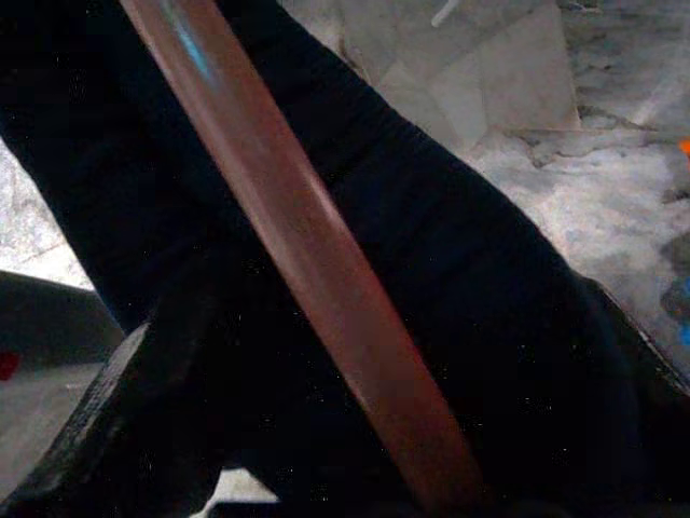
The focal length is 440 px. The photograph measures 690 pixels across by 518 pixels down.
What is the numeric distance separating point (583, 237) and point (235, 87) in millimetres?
919

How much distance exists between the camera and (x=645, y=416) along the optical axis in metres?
0.06

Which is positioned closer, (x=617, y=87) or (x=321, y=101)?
(x=321, y=101)

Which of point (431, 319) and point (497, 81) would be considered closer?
point (431, 319)

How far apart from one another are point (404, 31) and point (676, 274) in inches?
28.71

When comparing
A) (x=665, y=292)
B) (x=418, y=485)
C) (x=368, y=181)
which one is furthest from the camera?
(x=665, y=292)

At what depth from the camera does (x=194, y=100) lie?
6.0 cm

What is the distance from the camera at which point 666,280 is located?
0.84m

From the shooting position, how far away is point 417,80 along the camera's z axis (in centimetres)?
89.5

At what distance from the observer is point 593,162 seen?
2.901 feet

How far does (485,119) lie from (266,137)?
0.92 meters

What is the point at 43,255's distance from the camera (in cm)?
83.7

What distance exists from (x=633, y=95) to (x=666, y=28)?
0.642 ft

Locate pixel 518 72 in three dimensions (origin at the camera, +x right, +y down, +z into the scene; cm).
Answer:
(36.4, -38.0, 91.6)

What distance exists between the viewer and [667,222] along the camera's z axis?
0.87 m

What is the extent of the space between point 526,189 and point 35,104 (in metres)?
0.88

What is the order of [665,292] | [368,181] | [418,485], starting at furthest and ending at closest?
[665,292], [368,181], [418,485]

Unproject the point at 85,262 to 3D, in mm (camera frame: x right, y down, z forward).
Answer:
(-55, 2, 92)

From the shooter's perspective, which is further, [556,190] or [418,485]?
[556,190]

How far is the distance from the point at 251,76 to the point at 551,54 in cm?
106.0

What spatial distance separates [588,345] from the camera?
6.6 centimetres

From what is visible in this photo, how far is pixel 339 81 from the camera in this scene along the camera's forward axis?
9.8 cm

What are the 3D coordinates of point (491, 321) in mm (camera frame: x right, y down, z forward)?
(24, 11, 72)
